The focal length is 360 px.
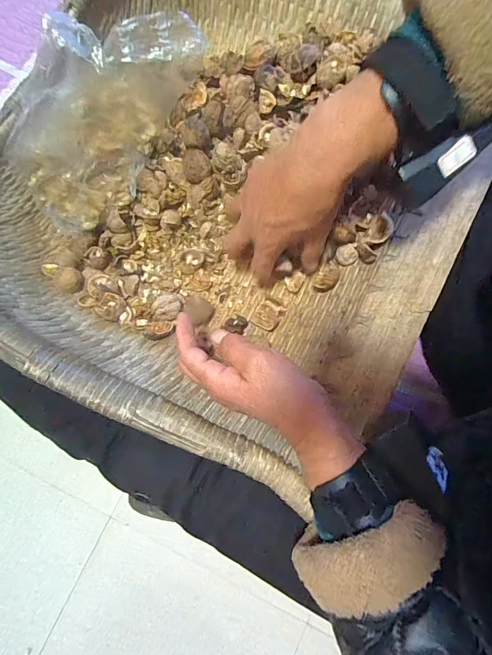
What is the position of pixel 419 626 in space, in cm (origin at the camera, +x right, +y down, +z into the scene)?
(10.0, 17.3, 20.8)

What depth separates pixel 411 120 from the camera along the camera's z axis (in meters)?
0.219

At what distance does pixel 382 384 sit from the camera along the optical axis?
0.299m

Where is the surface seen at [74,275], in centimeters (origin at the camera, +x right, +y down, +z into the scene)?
(-19.4, -5.9, 40.9)

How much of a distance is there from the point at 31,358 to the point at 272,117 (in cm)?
33.1

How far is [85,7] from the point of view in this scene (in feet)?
1.367

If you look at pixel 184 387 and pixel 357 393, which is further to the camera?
pixel 184 387

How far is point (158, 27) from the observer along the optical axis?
340 millimetres

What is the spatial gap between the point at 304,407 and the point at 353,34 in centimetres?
38.3

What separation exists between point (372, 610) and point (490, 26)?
32.0 centimetres

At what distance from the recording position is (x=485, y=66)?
0.617 ft

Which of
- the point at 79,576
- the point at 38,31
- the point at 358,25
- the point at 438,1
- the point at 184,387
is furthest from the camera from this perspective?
the point at 79,576

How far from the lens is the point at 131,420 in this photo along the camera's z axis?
29.1cm

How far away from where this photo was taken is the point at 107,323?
1.292ft

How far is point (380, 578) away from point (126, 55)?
1.550 ft

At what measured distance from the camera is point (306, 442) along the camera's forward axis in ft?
0.801

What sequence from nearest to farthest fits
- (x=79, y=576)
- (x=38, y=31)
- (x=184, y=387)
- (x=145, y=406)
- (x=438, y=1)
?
(x=438, y=1), (x=145, y=406), (x=184, y=387), (x=38, y=31), (x=79, y=576)

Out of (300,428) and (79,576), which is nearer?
(300,428)

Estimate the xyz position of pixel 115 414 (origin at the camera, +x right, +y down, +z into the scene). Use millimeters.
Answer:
(-105, 70, 290)

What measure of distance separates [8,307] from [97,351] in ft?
0.335

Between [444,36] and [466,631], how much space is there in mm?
323

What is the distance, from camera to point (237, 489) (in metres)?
0.290
